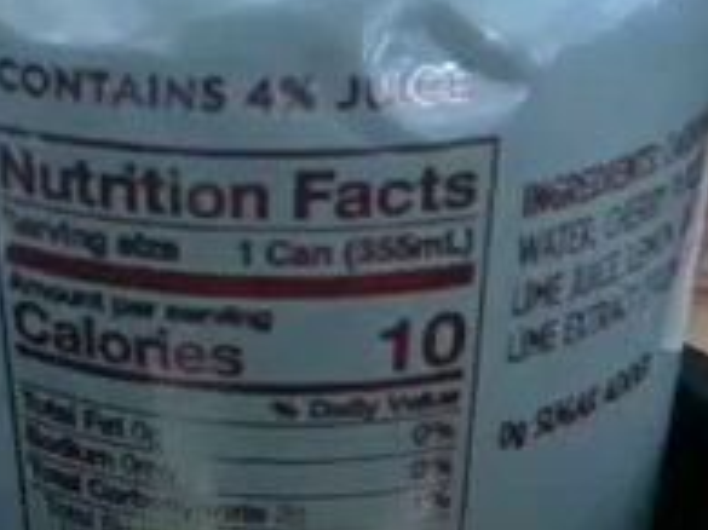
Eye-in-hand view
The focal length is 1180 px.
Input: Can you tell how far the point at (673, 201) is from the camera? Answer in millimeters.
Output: 81
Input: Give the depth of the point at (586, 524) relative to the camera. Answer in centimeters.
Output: 8.7
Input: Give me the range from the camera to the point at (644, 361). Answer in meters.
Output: 0.085
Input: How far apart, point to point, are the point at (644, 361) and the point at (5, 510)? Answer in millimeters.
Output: 45
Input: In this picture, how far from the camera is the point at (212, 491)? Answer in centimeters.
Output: 7.5
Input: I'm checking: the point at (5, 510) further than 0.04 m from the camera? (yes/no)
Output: Yes
